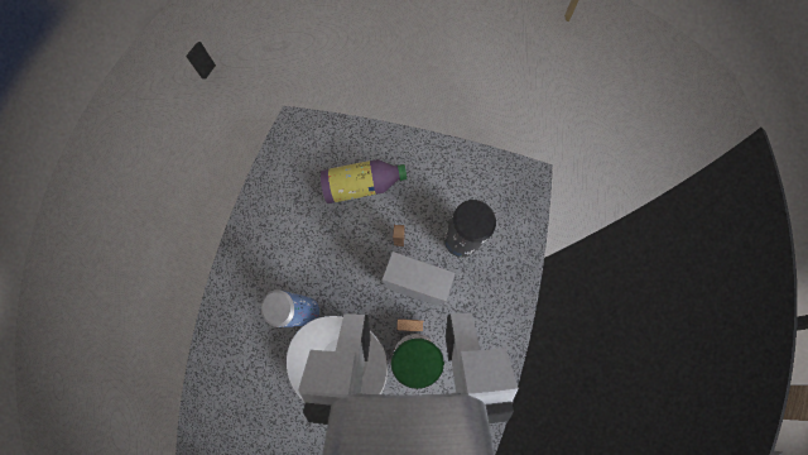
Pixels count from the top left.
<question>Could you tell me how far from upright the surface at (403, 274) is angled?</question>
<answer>90°</answer>
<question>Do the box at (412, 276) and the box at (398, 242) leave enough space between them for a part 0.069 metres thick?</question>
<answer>no</answer>
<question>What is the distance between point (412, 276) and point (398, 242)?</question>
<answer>0.134 metres</answer>
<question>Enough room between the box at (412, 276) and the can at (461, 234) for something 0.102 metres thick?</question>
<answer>no</answer>
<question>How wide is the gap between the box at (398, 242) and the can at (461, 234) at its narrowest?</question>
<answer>0.072 metres</answer>
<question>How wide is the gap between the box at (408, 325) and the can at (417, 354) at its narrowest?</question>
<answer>0.007 metres</answer>
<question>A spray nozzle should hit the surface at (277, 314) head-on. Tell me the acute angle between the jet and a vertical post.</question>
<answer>0°</answer>
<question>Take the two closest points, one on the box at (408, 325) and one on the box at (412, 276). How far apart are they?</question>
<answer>0.032 metres</answer>
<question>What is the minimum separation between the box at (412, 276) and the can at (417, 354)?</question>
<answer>0.056 metres</answer>
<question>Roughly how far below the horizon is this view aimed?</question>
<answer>73°</answer>
